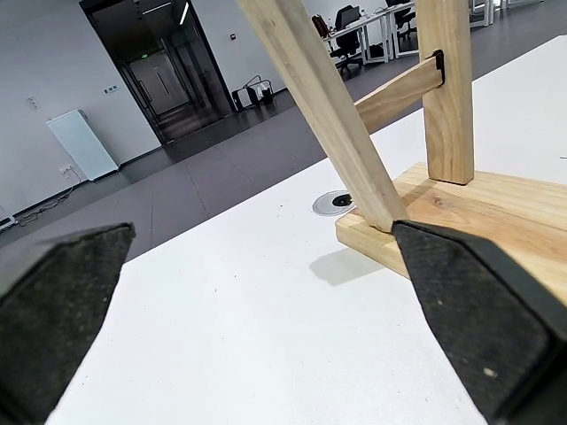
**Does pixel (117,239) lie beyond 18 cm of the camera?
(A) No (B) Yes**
(A) No

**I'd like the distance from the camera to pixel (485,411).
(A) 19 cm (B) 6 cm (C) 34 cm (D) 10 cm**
(B) 6 cm

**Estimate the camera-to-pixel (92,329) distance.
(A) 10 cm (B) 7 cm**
(B) 7 cm

